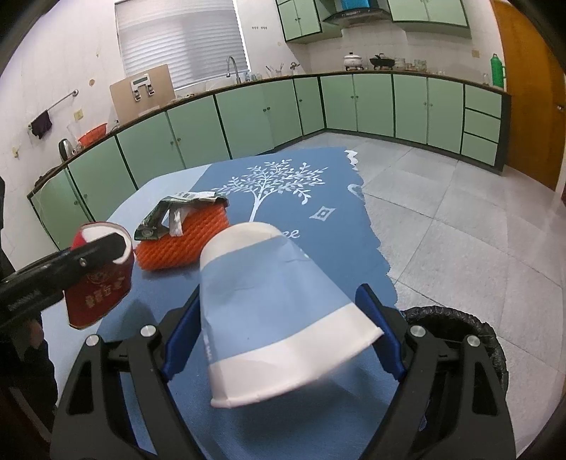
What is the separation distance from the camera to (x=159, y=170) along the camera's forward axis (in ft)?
4.72

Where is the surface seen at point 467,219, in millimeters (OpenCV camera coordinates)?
(1009, -69, 870)

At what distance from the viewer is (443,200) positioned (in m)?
1.04

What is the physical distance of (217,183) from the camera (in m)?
0.41

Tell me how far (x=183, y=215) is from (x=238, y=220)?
0.284ft

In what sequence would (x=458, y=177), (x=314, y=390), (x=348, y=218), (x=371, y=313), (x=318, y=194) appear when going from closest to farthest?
(x=371, y=313)
(x=314, y=390)
(x=348, y=218)
(x=318, y=194)
(x=458, y=177)

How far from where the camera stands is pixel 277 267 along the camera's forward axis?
0.289 ft

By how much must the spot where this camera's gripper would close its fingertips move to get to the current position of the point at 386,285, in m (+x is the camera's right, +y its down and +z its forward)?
(0.089, 0.011, 0.044)

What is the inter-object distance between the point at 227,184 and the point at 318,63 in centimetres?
308.6

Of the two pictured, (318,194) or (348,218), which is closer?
(348,218)

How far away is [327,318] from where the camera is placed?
0.242 ft

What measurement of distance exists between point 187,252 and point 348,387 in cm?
19.8

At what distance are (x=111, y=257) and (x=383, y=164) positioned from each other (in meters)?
1.76

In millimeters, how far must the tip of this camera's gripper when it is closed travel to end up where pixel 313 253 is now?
91

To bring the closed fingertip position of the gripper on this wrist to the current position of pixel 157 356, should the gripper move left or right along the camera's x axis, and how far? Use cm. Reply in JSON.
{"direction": "left", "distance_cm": 4.8}

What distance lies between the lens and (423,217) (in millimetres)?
964

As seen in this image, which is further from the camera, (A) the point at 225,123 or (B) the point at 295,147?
(B) the point at 295,147

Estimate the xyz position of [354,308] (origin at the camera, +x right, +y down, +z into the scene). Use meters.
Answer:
(0.027, 0.029, 0.077)

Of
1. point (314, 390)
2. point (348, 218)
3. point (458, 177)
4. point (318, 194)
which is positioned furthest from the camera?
point (458, 177)

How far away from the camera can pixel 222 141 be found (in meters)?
1.71

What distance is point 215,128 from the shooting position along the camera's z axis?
1.61 metres

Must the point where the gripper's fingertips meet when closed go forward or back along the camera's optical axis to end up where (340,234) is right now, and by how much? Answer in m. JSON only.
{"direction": "forward", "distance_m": 0.096}

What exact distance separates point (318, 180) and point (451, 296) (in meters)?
0.70

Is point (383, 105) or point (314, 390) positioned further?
point (383, 105)

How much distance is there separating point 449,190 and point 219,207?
1465 millimetres

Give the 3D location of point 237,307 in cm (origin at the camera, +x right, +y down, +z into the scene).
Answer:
(-1.8, 2.9, 7.9)

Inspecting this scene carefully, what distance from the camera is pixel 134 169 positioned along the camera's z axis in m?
1.30
